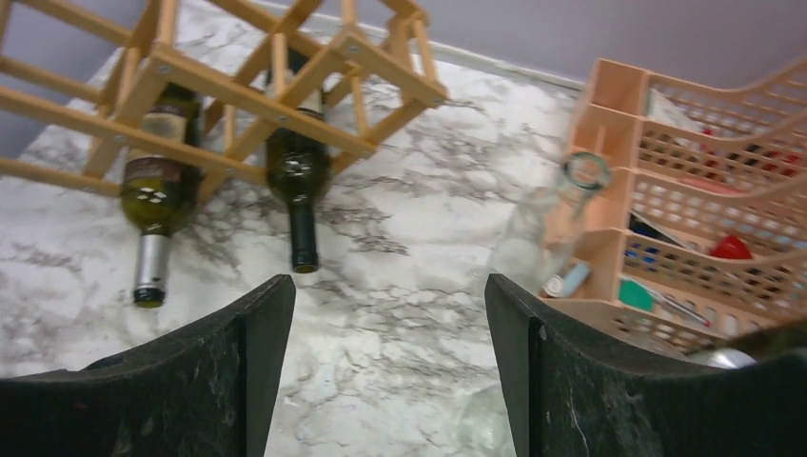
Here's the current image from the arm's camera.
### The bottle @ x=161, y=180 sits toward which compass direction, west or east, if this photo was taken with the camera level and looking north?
west

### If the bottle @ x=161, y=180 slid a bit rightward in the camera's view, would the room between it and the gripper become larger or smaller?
smaller

